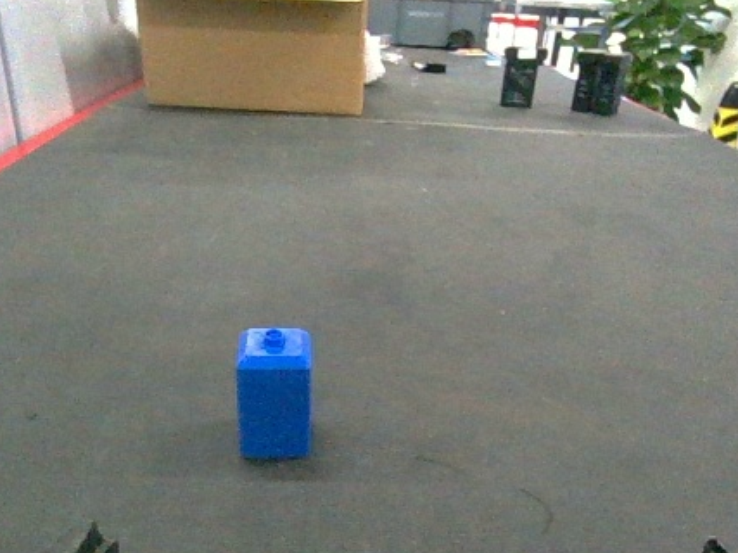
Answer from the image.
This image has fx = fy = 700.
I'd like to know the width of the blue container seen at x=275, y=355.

4.3 centimetres

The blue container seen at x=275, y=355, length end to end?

8.2 centimetres

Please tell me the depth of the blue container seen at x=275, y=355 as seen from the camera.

41.6 centimetres

